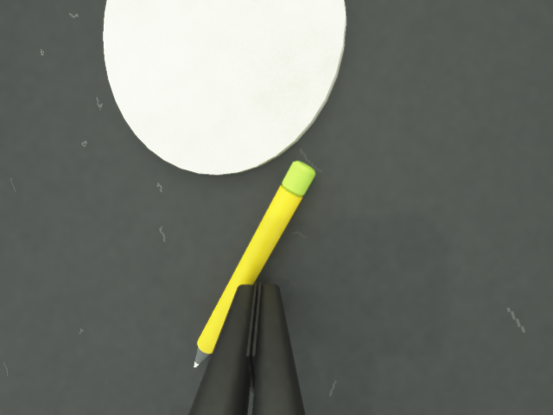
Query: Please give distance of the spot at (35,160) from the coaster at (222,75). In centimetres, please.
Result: They're about 10.4 centimetres apart.
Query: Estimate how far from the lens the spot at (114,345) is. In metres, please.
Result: 0.139 metres, roughly.
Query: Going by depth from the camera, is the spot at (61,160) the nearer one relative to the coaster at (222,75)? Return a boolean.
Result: false
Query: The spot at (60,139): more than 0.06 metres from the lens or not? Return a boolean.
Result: true
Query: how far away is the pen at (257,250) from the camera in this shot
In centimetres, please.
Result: About 9.8 centimetres.
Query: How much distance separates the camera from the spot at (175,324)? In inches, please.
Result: Approximately 4.9 inches.
